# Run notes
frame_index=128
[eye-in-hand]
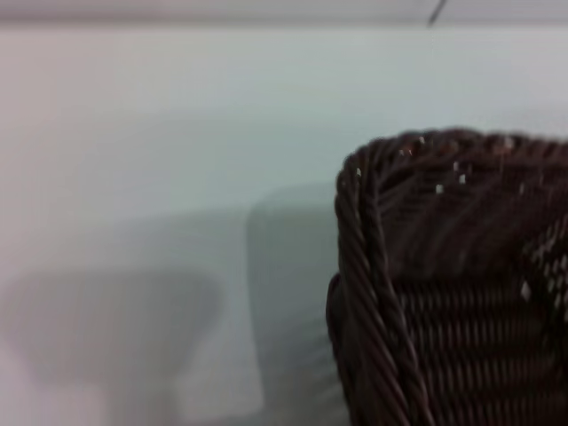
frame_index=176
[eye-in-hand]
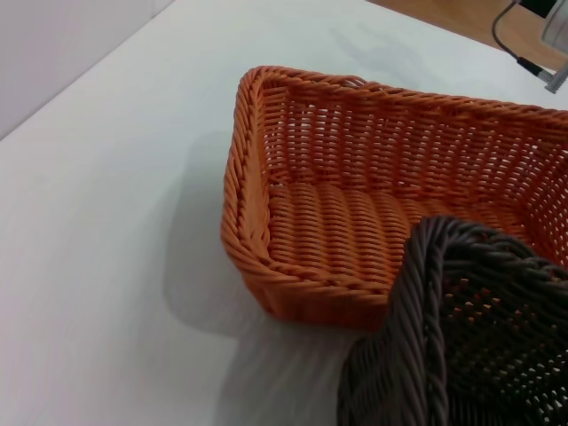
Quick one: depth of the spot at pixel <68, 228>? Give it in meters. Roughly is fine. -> About 0.46 m.
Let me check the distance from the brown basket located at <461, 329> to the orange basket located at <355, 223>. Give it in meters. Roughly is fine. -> About 0.17 m.
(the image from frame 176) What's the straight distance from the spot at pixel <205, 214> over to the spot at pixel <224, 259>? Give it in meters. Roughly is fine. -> About 0.05 m.
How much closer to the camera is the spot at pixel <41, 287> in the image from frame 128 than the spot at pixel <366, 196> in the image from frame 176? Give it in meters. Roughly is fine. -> 0.23 m.
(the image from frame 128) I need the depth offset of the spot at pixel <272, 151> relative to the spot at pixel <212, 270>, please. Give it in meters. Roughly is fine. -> About 0.06 m.
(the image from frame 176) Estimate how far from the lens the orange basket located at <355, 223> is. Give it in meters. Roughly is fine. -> About 0.50 m.
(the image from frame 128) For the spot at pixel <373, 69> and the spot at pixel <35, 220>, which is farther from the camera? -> The spot at pixel <373, 69>.
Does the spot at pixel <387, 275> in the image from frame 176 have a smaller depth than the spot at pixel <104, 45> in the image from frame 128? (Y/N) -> N.
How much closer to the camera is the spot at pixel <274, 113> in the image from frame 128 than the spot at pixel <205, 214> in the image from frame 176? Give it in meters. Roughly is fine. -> 0.09 m.
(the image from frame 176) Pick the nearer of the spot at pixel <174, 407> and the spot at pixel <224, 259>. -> The spot at pixel <174, 407>.
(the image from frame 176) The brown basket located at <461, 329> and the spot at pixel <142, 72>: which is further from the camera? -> The spot at pixel <142, 72>.
